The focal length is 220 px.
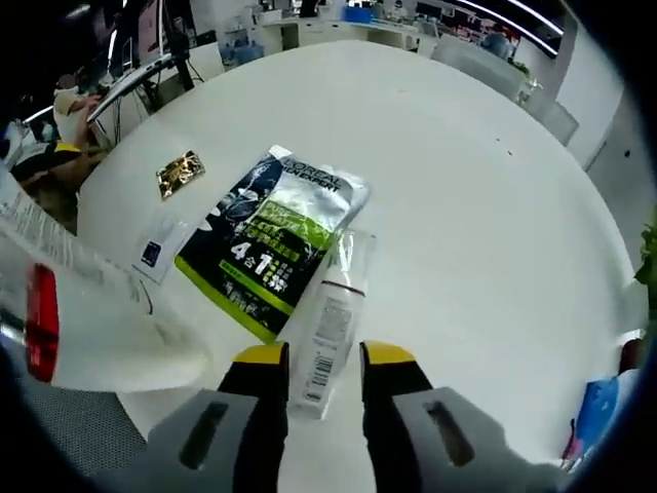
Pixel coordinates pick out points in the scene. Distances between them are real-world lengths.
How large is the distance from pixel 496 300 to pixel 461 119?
1.014ft

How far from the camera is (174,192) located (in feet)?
0.639

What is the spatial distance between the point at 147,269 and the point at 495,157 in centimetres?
45.4

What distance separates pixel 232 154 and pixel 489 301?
29.9 centimetres

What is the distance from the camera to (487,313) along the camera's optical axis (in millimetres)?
134

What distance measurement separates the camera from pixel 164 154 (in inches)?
9.21

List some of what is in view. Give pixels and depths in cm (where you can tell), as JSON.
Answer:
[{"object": "clear tube", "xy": [326, 329]}, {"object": "gold foil packet", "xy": [179, 172], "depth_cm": 21.0}, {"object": "dark green-and-black sachet", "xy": [269, 238], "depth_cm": 16.2}, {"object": "small white packet", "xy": [156, 250], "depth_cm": 16.1}, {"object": "white table", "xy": [462, 185], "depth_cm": 19.5}, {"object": "tall white bottle", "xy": [82, 308]}]

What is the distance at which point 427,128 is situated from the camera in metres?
0.244

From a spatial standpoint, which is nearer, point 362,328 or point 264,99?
point 362,328

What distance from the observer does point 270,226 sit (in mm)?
167

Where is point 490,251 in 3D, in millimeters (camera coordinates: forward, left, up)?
(160, -153, -4)

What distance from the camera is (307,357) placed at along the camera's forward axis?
10.4 centimetres

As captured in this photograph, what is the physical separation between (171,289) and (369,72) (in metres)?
0.519

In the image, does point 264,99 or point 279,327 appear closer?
point 279,327

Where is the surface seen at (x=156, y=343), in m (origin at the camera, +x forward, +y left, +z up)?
(0.124, 0.141, -0.080)

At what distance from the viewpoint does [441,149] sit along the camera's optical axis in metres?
0.223

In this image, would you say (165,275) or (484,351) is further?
(165,275)

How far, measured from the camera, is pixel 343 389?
116 mm
